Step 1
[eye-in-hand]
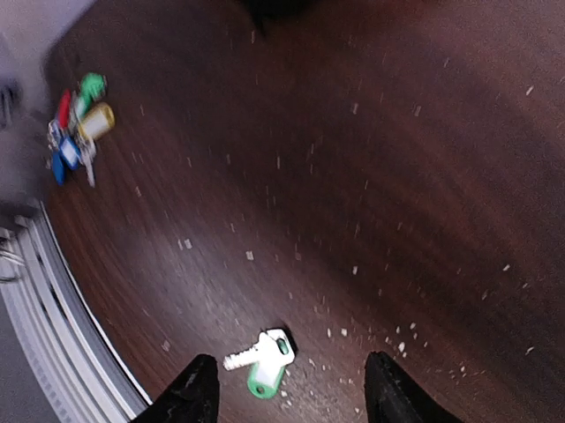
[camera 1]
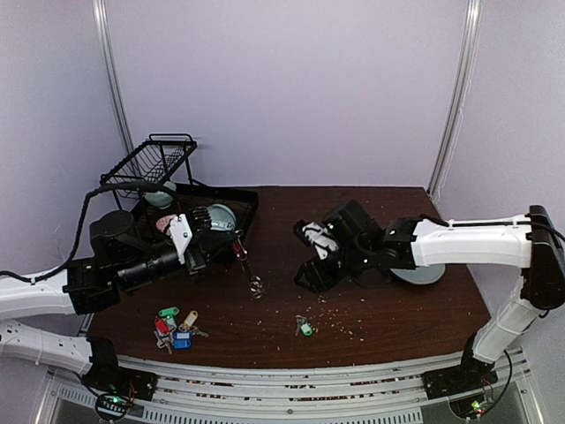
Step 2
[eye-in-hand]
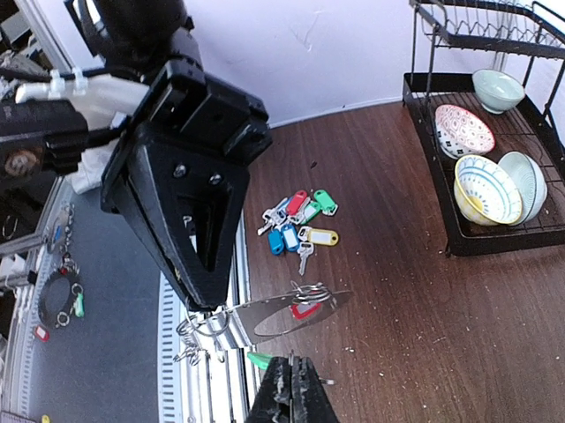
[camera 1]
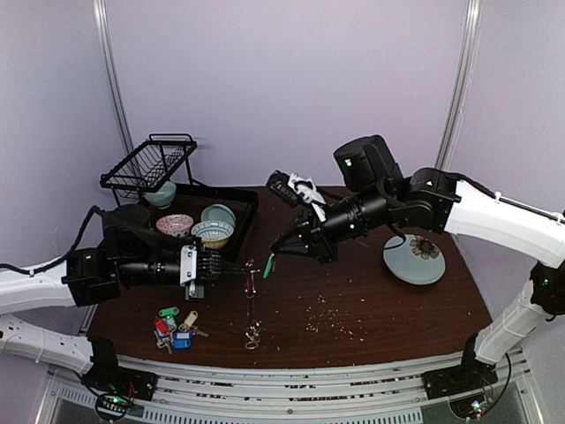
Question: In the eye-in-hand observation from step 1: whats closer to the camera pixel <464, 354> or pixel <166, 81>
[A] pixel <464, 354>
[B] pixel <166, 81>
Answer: A

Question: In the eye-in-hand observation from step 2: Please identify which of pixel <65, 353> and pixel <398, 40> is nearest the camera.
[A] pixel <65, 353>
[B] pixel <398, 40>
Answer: A

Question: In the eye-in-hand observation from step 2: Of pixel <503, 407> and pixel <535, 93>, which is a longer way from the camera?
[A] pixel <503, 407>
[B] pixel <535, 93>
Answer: B

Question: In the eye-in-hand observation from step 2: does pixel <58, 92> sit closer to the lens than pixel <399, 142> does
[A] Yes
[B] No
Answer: A

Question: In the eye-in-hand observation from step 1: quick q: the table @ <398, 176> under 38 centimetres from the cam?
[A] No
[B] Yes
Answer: B

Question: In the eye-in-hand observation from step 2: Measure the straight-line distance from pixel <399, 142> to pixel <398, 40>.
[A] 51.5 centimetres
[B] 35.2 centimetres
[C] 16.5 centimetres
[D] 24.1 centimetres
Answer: D

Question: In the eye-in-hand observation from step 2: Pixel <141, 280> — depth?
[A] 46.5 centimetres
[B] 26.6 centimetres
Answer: A

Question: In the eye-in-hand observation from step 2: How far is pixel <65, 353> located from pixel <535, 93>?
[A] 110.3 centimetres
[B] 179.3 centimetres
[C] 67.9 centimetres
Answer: A

